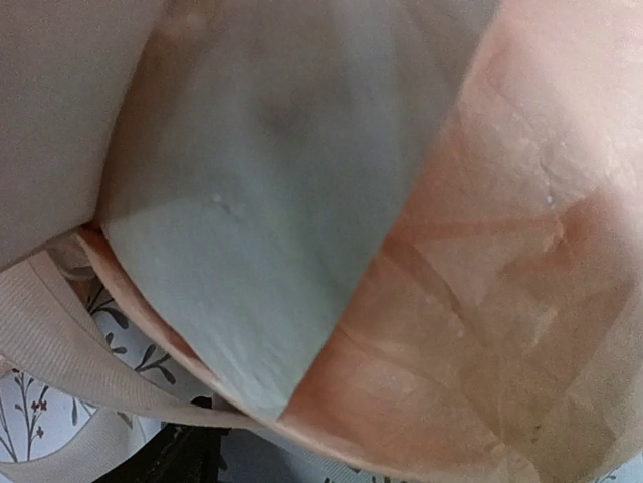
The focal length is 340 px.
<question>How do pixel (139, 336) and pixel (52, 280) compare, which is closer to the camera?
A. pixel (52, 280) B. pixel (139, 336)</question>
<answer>A.</answer>
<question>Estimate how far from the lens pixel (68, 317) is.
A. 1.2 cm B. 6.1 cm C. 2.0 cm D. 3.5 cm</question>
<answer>B.</answer>
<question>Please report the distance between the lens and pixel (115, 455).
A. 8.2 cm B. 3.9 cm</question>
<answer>A.</answer>
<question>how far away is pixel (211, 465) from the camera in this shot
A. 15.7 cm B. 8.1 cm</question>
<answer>B.</answer>
